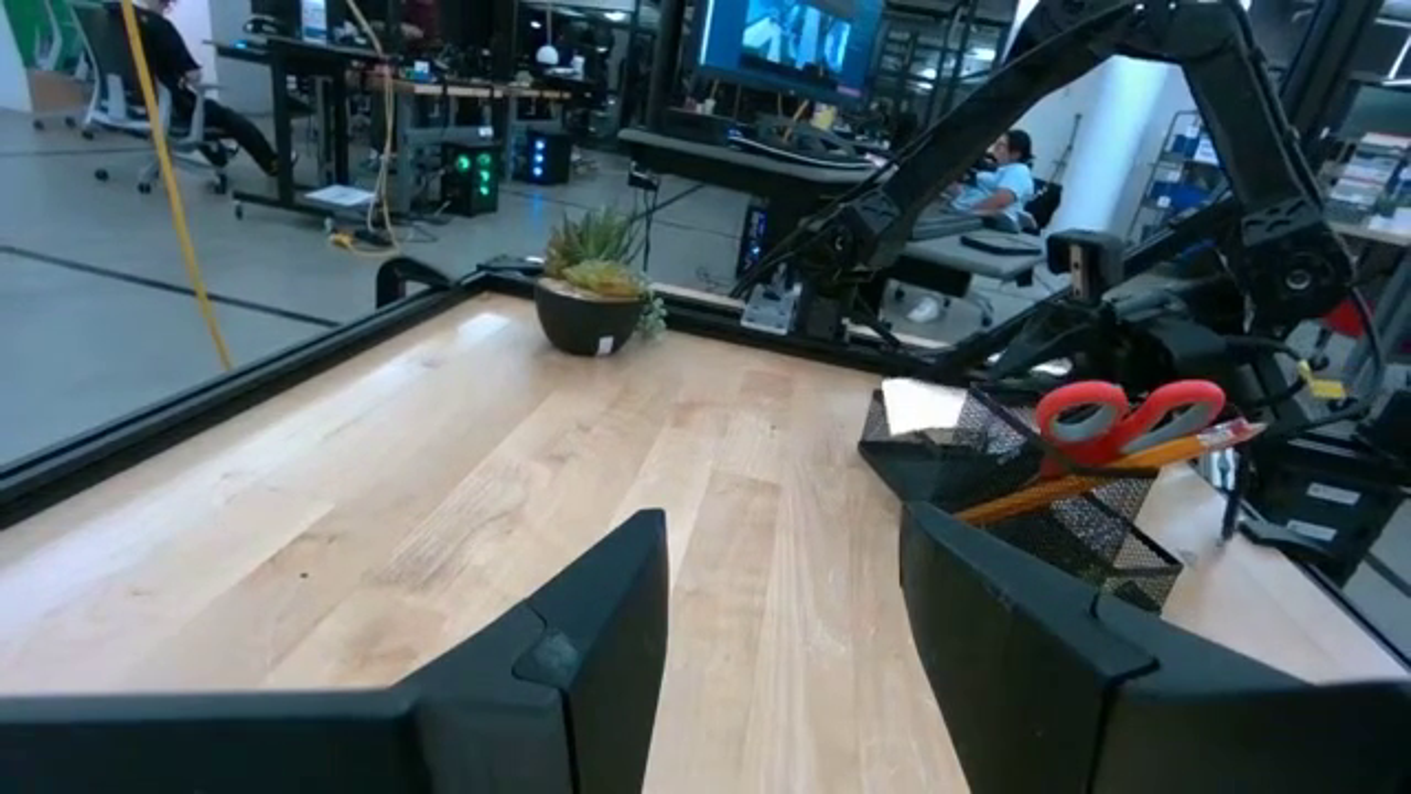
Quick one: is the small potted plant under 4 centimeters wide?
no
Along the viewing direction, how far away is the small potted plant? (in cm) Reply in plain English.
The small potted plant sits 61 centimeters from the camera.
